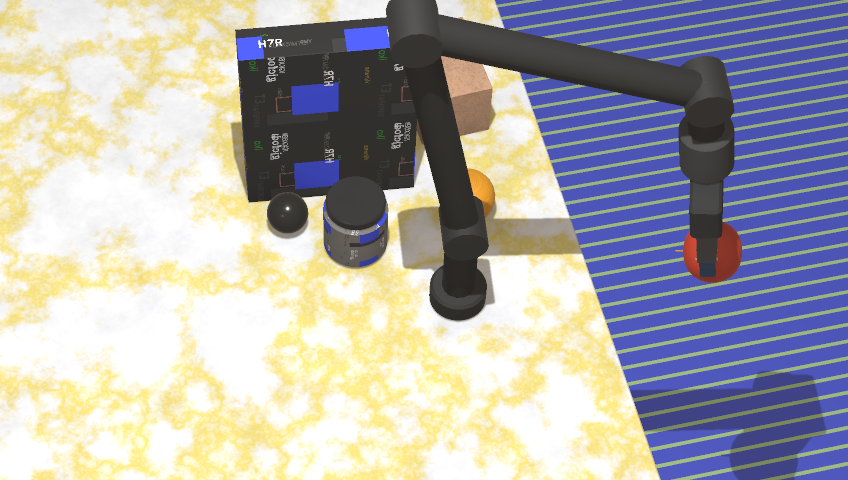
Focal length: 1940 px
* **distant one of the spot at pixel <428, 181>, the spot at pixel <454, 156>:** spot at pixel <428, 181>
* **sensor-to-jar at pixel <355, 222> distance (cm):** 257
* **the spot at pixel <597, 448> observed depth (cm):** 250
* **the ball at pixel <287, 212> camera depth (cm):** 263
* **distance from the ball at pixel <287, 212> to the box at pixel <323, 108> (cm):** 17
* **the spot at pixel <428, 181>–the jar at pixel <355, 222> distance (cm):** 20
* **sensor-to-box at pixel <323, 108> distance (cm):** 255
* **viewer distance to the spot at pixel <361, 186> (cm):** 260
